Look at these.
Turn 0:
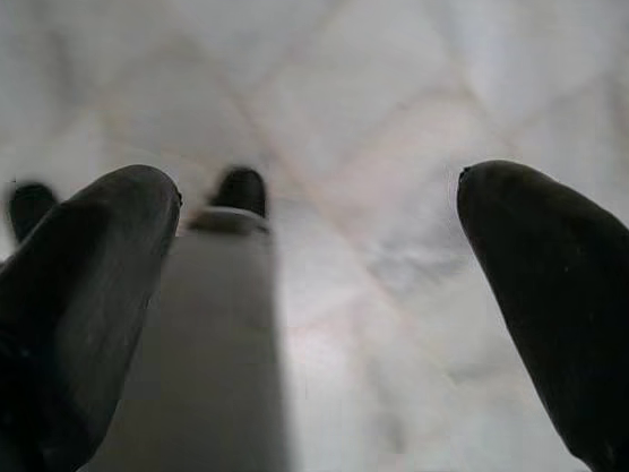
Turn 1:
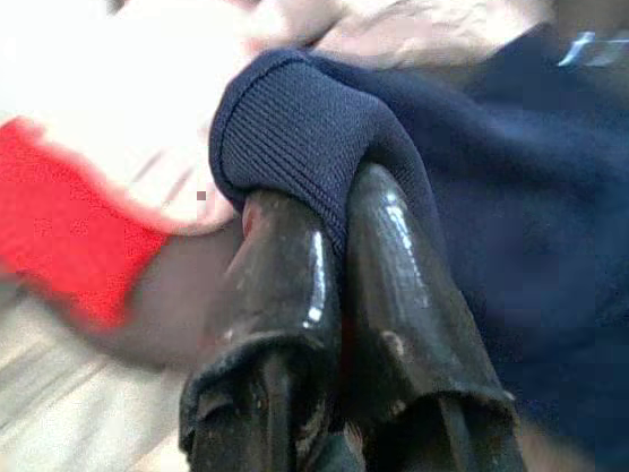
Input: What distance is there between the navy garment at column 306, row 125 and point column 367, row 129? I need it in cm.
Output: 1.1 cm
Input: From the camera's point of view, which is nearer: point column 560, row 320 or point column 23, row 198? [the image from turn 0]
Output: point column 560, row 320
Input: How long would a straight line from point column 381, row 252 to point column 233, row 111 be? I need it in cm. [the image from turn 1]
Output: 3.9 cm
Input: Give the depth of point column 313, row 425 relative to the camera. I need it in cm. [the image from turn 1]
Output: 6.5 cm
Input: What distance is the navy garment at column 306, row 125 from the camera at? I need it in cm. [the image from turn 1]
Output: 7.3 cm
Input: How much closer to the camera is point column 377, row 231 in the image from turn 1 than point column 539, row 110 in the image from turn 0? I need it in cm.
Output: 52.7 cm
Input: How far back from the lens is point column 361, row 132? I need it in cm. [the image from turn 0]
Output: 58.2 cm
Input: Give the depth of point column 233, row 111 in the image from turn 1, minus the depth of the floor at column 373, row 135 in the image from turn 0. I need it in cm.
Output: -50.3 cm
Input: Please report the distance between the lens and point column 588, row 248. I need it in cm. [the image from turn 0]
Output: 6.8 cm
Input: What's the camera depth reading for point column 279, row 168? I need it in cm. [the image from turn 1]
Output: 7.1 cm
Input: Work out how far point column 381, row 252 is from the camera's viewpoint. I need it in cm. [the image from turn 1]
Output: 6.1 cm
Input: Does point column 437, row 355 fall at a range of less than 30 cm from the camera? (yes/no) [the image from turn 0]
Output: no
